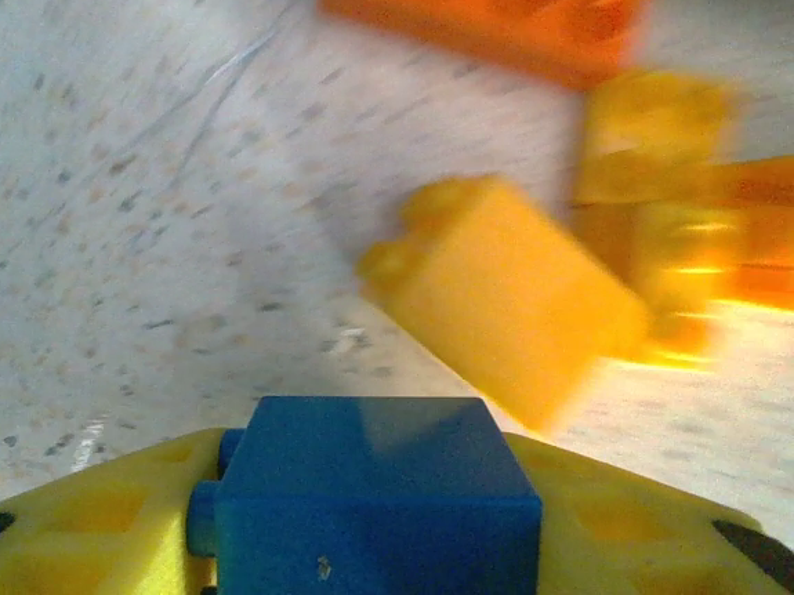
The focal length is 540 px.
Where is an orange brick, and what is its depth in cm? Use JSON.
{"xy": [547, 4], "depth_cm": 10.3}
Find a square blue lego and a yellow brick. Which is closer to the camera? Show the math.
Square blue lego: pixel (347, 494), depth ≈ 6.6 cm
Yellow brick: pixel (507, 298), depth ≈ 9.4 cm
Compare the depths: 6.6 < 9.4
Answer: square blue lego
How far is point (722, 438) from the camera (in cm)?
13.6
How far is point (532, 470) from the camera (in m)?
0.076
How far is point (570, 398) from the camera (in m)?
0.096
